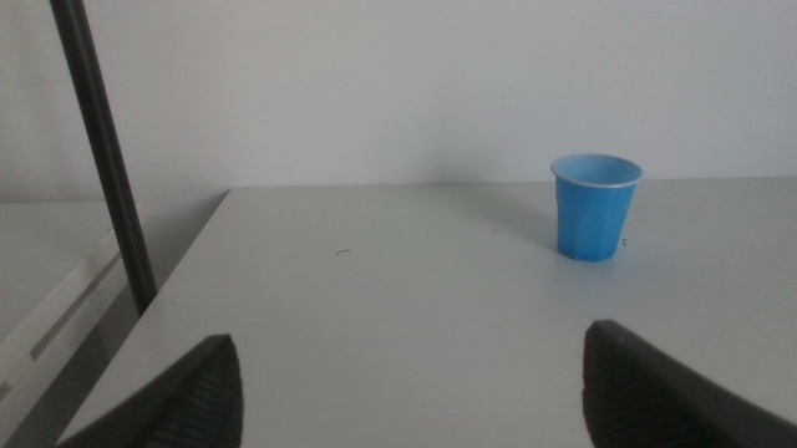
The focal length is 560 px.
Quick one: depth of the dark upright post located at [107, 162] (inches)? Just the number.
16.6
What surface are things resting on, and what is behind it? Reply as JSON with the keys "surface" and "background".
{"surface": "pale flat tabletop", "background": "plain light wall"}
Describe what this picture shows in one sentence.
A blue cup stands on a pale, flat surface in front of a plain light wall, with a dark pole at the left and two blurry dark gripper fingers at the bottom.
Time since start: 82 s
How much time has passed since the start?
82 seconds
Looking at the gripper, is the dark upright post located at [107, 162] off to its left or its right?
left
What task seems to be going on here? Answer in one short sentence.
The gripper may be about to pick up the cup, but it isn't holding anything yet.
